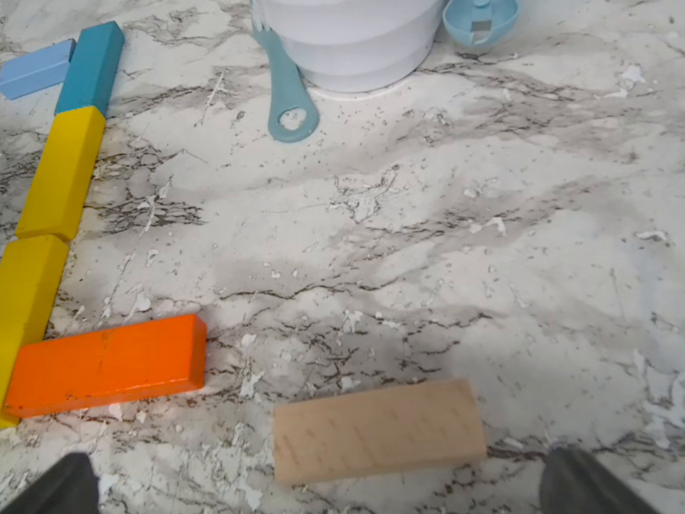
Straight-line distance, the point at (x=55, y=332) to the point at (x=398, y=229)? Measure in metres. 0.182 metres
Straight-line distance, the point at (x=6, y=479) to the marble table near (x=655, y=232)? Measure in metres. 0.297 metres
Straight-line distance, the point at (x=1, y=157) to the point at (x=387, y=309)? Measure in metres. 0.288 metres
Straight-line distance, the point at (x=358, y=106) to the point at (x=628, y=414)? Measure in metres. 0.188 metres
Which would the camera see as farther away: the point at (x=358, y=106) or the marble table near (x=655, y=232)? the point at (x=358, y=106)
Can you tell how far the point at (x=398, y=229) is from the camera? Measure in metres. 0.230 metres
